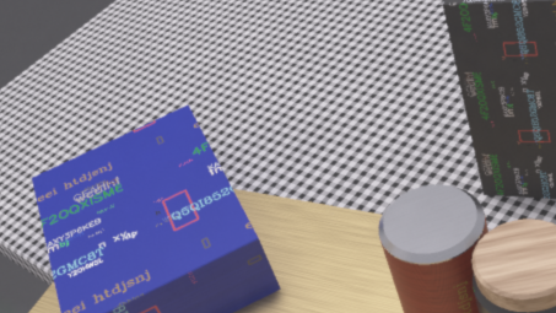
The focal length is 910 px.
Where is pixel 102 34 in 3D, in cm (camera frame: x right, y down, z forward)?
(-21.7, -15.0, 112.4)

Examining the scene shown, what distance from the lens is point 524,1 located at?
59.7 centimetres

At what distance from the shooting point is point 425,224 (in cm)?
56.3

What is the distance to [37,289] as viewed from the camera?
196.5 cm

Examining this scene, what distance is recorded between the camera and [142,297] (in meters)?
0.68

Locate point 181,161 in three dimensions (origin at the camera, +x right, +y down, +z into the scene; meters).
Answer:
(-0.083, 0.004, 0.785)

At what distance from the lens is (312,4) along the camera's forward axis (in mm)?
1033

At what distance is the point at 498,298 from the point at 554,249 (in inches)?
1.68

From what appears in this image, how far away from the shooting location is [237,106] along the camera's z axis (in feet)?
3.04

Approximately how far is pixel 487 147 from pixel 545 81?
8.2 centimetres

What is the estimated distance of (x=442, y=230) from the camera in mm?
555

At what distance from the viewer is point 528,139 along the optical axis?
679mm

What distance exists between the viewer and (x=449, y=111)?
2.711ft

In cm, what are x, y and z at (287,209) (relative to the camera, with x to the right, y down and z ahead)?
(0.8, 4.5, 79.2)
